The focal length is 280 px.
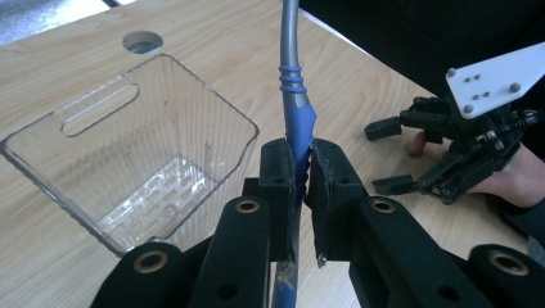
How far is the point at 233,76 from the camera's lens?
363 mm

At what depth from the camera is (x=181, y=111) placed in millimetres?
229

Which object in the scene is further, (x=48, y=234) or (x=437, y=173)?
(x=437, y=173)

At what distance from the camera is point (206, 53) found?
1.244 feet

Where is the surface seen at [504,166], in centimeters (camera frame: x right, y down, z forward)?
(21.0, 1.1, 25.0)

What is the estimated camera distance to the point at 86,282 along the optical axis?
209 millimetres

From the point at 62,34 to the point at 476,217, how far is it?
546mm

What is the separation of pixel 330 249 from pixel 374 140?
28.7 centimetres

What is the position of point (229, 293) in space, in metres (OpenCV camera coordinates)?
(-0.008, 0.025, 0.051)

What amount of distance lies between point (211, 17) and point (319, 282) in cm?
39.7

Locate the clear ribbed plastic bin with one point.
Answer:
(76, 173)

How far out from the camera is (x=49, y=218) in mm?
229

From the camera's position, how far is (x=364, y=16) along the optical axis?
3.894 feet

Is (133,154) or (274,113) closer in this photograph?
(133,154)

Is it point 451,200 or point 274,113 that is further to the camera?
point 274,113

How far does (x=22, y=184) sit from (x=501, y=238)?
479mm

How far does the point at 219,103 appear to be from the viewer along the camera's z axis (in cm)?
19.6

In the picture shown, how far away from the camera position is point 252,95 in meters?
0.35
